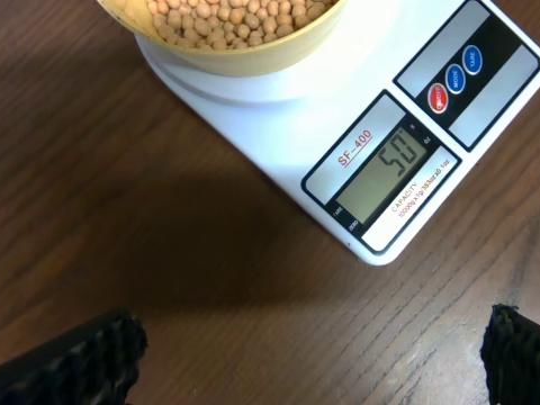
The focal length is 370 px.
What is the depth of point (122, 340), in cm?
9.0
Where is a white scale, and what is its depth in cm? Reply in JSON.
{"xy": [367, 125], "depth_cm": 18.2}
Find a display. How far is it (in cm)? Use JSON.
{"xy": [385, 172], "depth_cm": 18.0}
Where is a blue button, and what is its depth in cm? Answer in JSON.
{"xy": [473, 57], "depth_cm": 19.2}
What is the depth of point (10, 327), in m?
0.18
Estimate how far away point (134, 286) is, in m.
0.18
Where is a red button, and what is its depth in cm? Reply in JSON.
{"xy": [438, 91], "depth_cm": 18.9}
